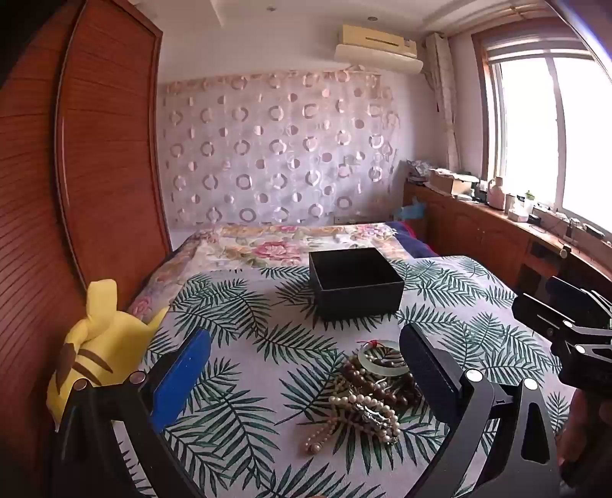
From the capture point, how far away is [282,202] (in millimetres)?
2147

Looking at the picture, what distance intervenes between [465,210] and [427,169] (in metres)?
0.71

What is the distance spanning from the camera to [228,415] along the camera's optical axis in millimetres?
199

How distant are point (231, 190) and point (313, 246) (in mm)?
1175

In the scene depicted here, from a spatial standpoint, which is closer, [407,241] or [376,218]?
[407,241]

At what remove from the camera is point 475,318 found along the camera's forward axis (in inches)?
12.12

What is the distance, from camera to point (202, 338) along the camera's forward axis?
0.10m

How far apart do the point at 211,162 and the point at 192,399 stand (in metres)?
2.11

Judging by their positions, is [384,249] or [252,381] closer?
[252,381]

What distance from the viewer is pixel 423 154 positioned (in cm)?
206.3

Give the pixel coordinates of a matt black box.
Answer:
(356, 284)

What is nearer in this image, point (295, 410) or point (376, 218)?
point (295, 410)

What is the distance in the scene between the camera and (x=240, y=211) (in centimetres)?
212.5

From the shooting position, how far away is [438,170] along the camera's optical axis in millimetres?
1674

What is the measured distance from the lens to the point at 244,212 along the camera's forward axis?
2133mm

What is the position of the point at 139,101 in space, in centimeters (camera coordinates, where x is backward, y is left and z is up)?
(-74.8, 83.0, 79.5)

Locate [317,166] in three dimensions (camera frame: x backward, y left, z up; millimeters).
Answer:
(-2038, -109, 868)

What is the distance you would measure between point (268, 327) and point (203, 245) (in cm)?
104.5
